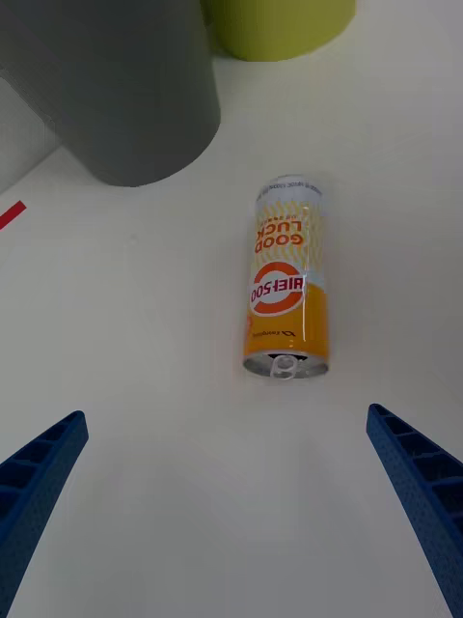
Depth-wise, the point at [212, 596] or the point at [124, 436]: which comes first?
point at [212, 596]

How far off is the point at [335, 85] from whoever took this picture (metres)? Digits only.
0.362

Estimate the camera's range to the point at [292, 180]. Answer in metres. Digits only.
0.262

More than 0.079 meters between the camera and the point at [326, 602]?
Yes.

